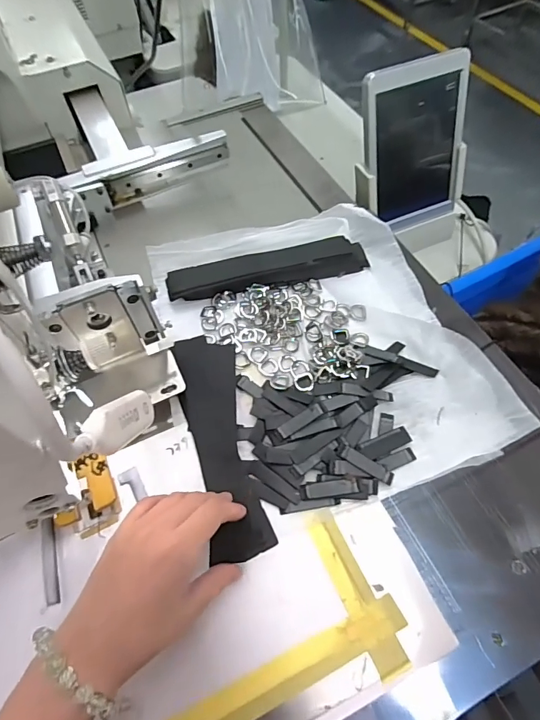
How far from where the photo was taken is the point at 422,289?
1.501ft

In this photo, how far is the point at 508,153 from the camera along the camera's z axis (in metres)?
1.774

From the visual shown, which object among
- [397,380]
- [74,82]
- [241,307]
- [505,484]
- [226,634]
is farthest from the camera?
[74,82]

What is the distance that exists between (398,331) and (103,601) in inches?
13.53

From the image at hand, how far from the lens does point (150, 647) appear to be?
247 mm

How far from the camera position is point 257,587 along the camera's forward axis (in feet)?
1.089

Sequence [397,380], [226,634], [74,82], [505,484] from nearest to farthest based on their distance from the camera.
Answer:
[226,634] < [505,484] < [397,380] < [74,82]

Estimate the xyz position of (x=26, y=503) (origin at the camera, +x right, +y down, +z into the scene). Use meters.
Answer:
(-0.144, 0.085, 0.250)

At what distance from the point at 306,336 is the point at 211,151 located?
0.918 ft

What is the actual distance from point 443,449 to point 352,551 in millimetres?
118

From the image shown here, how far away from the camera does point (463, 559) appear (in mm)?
332

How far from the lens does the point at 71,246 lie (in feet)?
1.298

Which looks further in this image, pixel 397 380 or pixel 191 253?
pixel 191 253

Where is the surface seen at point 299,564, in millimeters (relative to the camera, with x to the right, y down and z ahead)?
(23, 162, 334)

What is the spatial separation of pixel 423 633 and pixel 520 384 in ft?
0.786

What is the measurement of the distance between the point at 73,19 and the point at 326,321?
0.691 m

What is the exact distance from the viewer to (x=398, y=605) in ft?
1.033

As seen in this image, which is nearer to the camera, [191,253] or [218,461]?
[218,461]

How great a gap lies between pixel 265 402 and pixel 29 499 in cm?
20.4

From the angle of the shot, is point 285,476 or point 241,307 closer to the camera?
point 285,476

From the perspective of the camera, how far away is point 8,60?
1.752ft

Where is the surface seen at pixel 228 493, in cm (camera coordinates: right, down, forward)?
(-3.4, 10.9, 34.4)

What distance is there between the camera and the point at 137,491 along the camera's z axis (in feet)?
1.191
